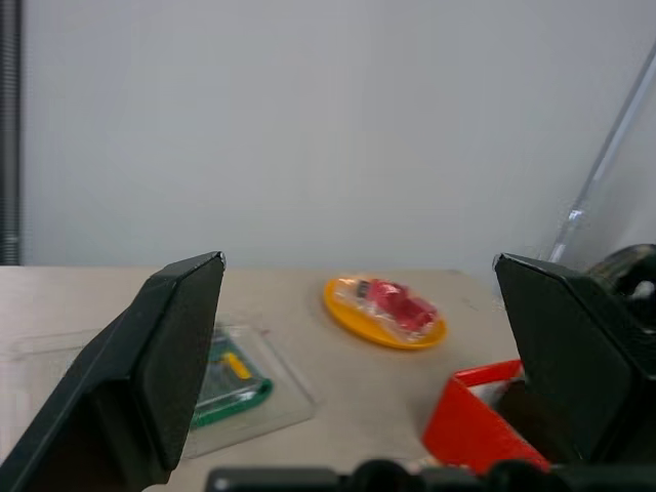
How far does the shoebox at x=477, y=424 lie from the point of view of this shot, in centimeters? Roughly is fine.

Approximately 33 cm

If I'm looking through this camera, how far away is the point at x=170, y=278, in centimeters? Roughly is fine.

Approximately 8 cm

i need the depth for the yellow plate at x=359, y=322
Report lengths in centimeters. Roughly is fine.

Approximately 54 cm

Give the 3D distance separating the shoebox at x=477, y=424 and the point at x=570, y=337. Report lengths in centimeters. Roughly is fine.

Approximately 30 cm

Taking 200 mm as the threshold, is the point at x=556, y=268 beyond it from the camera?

No

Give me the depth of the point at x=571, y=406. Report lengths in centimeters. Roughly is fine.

Approximately 7 cm

